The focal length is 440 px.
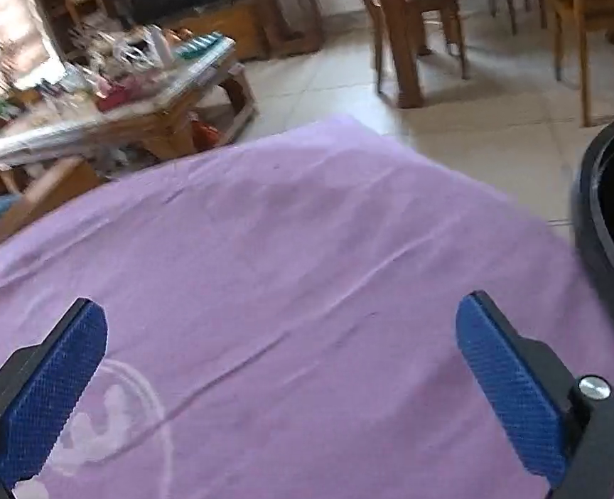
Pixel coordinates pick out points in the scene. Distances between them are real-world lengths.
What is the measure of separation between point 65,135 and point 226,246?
2.023m

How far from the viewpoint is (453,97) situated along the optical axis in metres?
1.968

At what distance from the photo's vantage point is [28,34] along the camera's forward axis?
3349 mm

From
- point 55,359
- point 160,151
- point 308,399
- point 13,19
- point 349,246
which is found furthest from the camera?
point 13,19

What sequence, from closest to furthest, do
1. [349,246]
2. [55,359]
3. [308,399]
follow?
[55,359] < [308,399] < [349,246]

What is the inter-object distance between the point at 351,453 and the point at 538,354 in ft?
0.397

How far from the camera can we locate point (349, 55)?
2795mm

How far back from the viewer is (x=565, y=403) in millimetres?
71

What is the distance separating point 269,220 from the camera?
0.326m

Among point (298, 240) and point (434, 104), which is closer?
point (298, 240)

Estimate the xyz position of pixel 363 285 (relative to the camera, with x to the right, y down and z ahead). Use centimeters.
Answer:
(3.3, 2.1, 25.5)

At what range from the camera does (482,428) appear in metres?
0.171

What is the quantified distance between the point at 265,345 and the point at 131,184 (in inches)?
11.34

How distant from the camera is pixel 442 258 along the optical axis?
250 mm

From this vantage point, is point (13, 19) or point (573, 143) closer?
point (573, 143)

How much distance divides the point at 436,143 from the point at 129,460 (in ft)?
5.676

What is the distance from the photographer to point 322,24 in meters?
3.207

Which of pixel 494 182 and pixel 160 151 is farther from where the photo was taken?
pixel 160 151

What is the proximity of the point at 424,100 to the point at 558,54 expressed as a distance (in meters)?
0.751

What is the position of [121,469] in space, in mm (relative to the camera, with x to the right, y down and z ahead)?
(-94, 120, 197)

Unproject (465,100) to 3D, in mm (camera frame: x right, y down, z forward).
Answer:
(771, -690, 1924)

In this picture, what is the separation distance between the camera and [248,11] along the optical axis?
298.8 centimetres

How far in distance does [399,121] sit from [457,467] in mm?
1936
